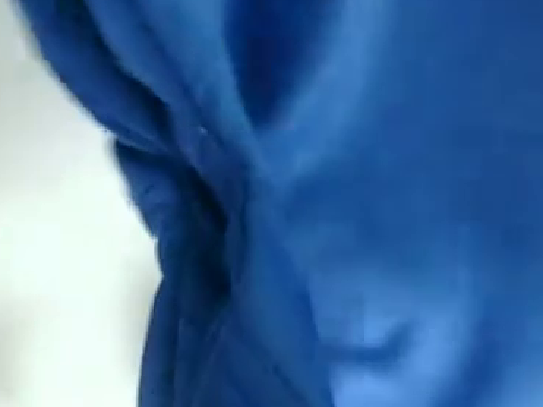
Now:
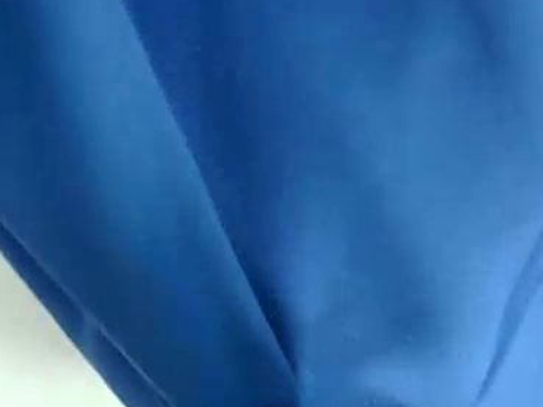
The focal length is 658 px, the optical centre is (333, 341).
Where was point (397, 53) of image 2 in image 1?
out of view
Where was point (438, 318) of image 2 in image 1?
out of view
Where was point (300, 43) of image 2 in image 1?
out of view
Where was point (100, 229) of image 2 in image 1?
out of view
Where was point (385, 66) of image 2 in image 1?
out of view
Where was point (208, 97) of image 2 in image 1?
out of view
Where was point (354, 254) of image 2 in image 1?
out of view
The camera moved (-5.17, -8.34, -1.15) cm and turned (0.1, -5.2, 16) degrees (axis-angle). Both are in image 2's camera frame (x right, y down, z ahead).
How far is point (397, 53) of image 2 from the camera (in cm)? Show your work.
Match in image 1: out of view, so can't triangulate
Depth by eye ≈ 9.9 cm
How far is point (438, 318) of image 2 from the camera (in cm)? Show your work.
Match in image 1: out of view, so can't triangulate
Depth by eye ≈ 12.0 cm
